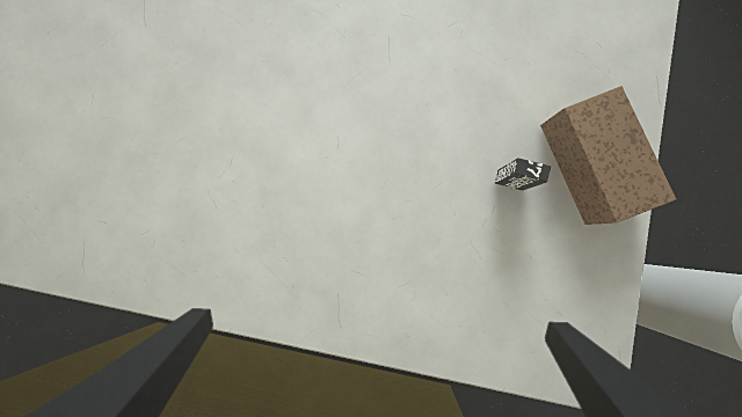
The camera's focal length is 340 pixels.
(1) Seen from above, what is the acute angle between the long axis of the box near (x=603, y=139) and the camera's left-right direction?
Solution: 69 deg
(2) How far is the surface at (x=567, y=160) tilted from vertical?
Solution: 0 deg
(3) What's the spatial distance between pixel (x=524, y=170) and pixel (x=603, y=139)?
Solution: 82 mm
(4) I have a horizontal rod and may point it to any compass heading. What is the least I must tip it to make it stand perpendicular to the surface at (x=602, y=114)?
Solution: 90 deg
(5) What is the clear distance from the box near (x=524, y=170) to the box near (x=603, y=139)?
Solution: 37 mm
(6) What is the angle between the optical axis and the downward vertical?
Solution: 5 deg
